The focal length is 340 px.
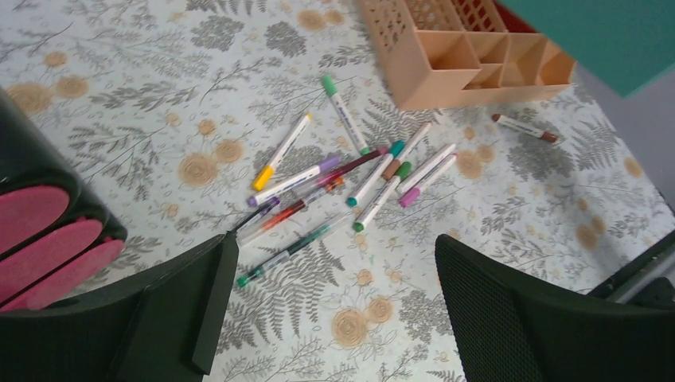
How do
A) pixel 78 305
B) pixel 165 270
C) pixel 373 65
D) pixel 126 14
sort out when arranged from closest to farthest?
pixel 78 305
pixel 165 270
pixel 126 14
pixel 373 65

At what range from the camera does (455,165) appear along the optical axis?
493 mm

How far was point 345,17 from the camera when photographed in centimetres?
52.9

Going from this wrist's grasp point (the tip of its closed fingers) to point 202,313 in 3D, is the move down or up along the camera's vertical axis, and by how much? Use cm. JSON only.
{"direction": "down", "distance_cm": 2.0}

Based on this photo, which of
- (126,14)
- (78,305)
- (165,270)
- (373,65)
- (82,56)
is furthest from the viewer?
(373,65)

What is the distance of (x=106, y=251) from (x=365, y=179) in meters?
0.284

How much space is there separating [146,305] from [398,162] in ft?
1.300

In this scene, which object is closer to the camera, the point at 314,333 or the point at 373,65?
the point at 314,333

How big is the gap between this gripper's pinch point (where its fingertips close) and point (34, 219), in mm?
177

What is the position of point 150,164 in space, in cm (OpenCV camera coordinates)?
(-20.2, -3.2, 36.3)

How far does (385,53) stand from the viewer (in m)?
0.500

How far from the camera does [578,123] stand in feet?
2.019

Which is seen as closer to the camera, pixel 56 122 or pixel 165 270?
pixel 165 270

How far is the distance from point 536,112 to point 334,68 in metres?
0.365

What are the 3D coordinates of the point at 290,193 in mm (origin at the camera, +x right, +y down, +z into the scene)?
(-57, -1, 400)

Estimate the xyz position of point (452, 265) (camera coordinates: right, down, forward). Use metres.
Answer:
(0.042, 0.026, 0.126)

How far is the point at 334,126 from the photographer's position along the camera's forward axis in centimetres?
45.2

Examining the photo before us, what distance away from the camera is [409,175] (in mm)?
456

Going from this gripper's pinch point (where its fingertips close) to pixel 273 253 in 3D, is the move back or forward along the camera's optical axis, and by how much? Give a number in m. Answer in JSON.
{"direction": "forward", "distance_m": 0.221}

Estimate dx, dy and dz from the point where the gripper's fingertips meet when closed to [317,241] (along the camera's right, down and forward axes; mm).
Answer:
(-22, 34, 240)

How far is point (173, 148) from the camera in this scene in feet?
1.235

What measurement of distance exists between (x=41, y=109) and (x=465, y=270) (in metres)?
0.436

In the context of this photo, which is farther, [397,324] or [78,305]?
[397,324]

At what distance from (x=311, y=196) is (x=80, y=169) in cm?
23.6

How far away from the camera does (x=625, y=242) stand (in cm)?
54.4

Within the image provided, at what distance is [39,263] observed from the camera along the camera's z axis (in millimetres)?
229

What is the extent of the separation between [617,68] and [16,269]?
53.9 centimetres
